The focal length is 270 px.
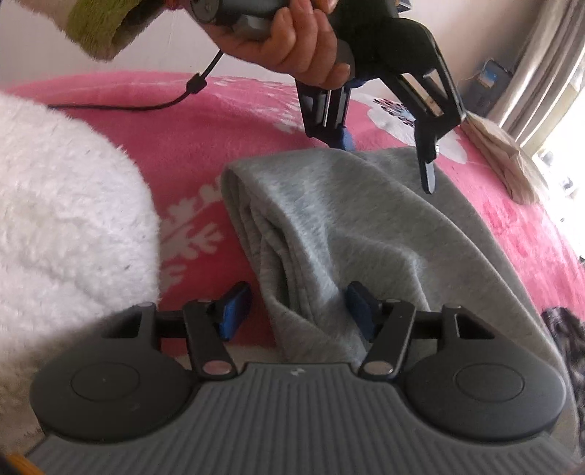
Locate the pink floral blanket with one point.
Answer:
(219, 121)

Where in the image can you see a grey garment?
(347, 219)

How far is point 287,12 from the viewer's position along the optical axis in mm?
139

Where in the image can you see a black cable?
(146, 106)

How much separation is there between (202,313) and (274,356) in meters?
0.06

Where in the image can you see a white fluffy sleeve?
(66,219)

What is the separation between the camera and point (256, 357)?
0.13 m

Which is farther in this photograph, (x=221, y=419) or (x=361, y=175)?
(x=361, y=175)

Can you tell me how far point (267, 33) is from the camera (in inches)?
5.87

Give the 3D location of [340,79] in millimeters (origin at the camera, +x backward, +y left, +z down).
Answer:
(-180, -33, -126)

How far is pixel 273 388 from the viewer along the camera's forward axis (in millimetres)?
53

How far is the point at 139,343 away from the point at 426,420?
0.07 meters

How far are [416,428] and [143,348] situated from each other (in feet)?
0.22

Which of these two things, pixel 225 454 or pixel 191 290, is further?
pixel 191 290

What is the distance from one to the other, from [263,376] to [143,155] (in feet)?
0.68

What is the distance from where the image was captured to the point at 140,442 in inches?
1.34

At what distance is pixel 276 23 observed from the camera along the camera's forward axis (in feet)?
0.46

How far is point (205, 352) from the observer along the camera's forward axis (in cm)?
6.5

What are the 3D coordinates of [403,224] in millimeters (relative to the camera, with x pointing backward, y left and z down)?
(-168, -68, -13)

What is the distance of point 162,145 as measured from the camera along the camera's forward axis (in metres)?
0.20

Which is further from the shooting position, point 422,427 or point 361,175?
point 361,175
